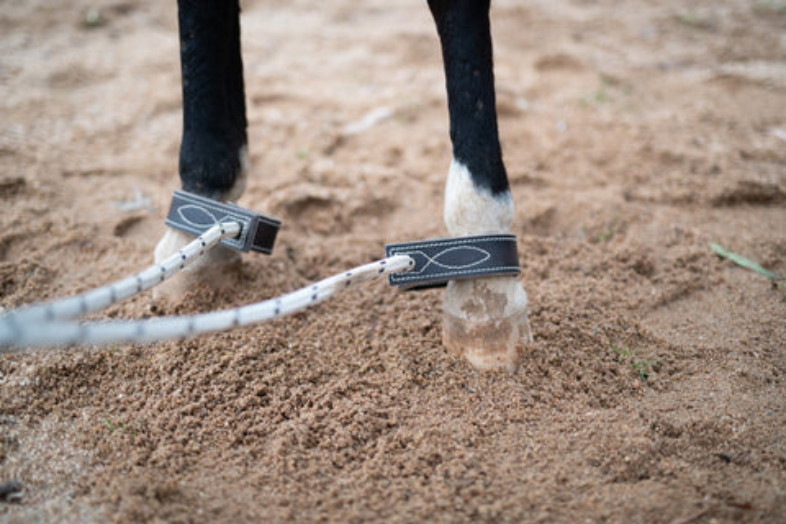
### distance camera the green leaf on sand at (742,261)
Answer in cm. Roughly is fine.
Depth: 83 centimeters.

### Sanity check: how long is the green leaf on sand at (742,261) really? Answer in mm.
Roughly 85 millimeters at its longest.

